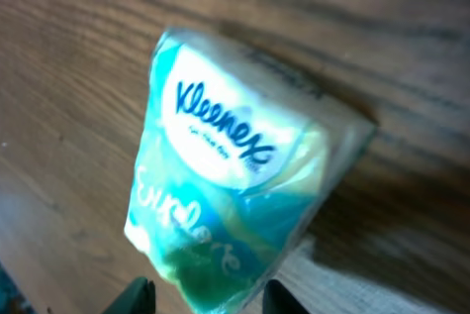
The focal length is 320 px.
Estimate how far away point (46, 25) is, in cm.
16.6
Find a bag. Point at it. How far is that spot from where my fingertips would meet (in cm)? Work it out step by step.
Where the fingertips would meet: pixel (215, 295), depth ~ 9.5 cm
Bag: pixel (252, 144), depth ~ 6.8 cm
Ahead = object depth - fingertip depth = 6.8 - 9.5 = -2.7 cm
Right of the fingertips ~ 0.8 cm
Down from the fingertips ~ -4.2 cm
Total distance = sqrt(ahead**2 + right**2 + down**2) = sqrt((-2.7)**2 + 0.8**2 + (-4.2)**2) = 5.1 cm
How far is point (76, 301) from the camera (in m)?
0.29
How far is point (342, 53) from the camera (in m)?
0.08
